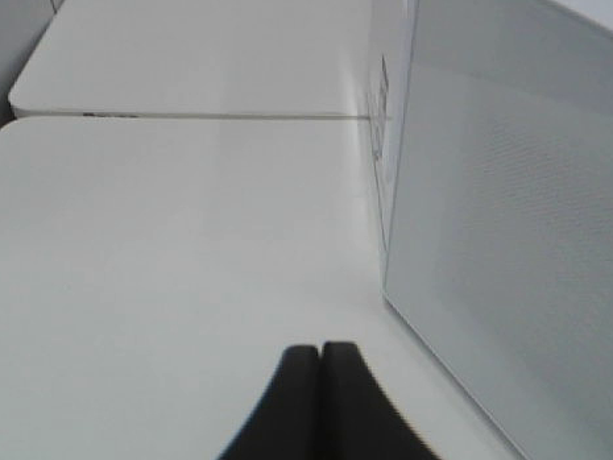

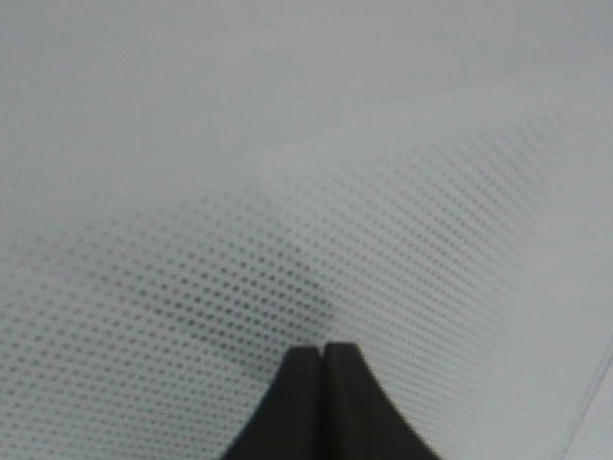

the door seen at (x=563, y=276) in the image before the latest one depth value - 0.280 metres
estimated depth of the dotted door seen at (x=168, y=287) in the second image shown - 0.108 metres
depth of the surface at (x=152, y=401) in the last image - 0.118 metres
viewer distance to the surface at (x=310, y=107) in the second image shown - 0.105 metres
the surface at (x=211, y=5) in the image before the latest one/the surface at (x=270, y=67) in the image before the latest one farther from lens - the surface at (x=211, y=5) in the image before the latest one
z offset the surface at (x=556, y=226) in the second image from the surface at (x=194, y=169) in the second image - 0.057 metres
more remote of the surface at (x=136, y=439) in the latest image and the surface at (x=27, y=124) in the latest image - the surface at (x=136, y=439) in the latest image
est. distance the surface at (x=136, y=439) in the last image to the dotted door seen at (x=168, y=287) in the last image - 0.032 metres
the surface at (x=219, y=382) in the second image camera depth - 0.124 metres
